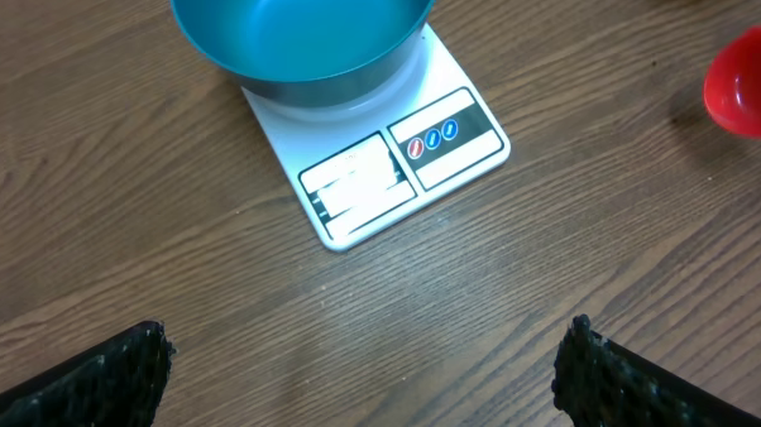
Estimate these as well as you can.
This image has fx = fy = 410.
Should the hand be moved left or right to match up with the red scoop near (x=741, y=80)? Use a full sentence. With the gripper as reference, the red scoop near (x=741, y=80) sits to the right.
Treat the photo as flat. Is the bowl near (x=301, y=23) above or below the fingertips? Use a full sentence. The bowl near (x=301, y=23) appears above the fingertips in the photo.
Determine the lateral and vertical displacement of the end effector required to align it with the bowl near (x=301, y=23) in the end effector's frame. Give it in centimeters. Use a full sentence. To center the bowl near (x=301, y=23) on the tool axis, the gripper moves 5.1 cm to the left and 5.6 cm up.
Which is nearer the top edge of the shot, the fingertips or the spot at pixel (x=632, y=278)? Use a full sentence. The spot at pixel (x=632, y=278) is closer to the top edge than the fingertips.
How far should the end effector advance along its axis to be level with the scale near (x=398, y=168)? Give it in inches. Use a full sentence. Along where the gripper points, the separation between its tips and the scale near (x=398, y=168) is 7.9 in.
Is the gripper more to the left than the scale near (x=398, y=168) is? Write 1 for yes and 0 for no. 1
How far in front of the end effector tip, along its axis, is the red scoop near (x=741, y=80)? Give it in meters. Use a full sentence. The remaining forward travel before the fingers are even with the red scoop near (x=741, y=80) is 0.194 m.
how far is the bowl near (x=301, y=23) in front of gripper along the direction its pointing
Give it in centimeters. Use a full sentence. In the gripper's forward direction, the gap from the tips to the bowl near (x=301, y=23) measures 26.3 cm.
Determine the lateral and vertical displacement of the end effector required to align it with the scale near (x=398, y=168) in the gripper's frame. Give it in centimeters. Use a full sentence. Aligning the claw with the scale near (x=398, y=168) in the gripper frame takes 2.1 cm to the right and 3.6 cm down.
